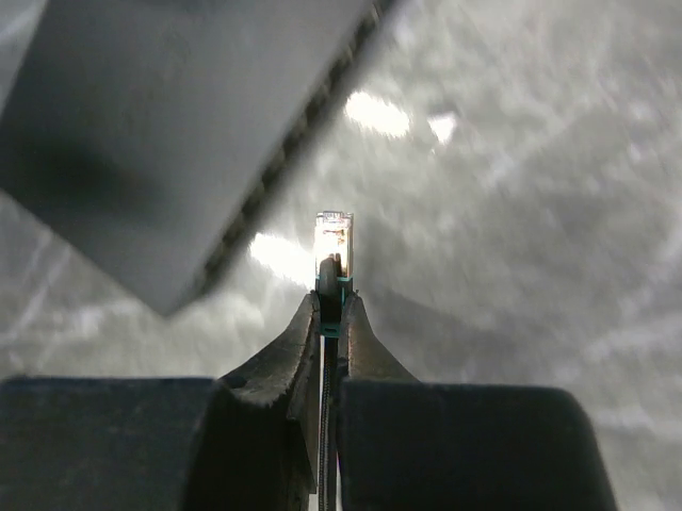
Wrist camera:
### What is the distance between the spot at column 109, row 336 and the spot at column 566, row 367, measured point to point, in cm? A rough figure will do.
21 cm

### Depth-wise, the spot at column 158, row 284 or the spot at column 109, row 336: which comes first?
the spot at column 158, row 284

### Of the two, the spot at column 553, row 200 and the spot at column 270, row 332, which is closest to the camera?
the spot at column 553, row 200

